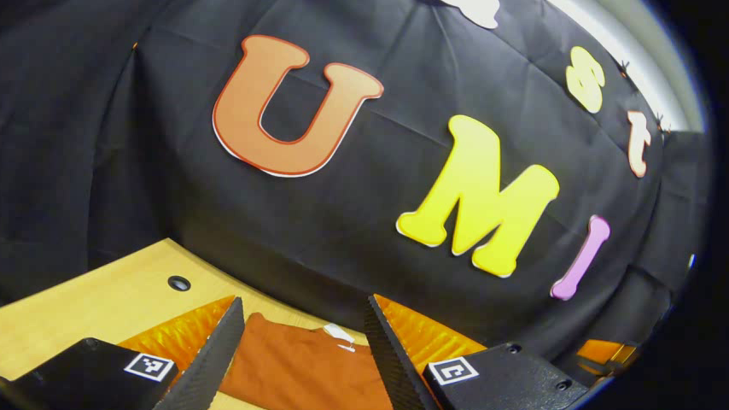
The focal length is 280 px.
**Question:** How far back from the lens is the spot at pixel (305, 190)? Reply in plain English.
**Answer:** The camera is 513 mm from the spot at pixel (305, 190).

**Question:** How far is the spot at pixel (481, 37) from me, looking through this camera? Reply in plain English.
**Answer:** 477 mm.

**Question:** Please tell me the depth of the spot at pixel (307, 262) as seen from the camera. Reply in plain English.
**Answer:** 561 mm, roughly.

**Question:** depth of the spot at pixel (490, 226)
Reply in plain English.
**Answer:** 562 mm, roughly.

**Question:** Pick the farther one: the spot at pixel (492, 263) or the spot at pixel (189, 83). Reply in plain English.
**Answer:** That's the spot at pixel (492, 263).

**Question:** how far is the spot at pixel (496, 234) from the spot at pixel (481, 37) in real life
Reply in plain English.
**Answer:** approx 509 mm

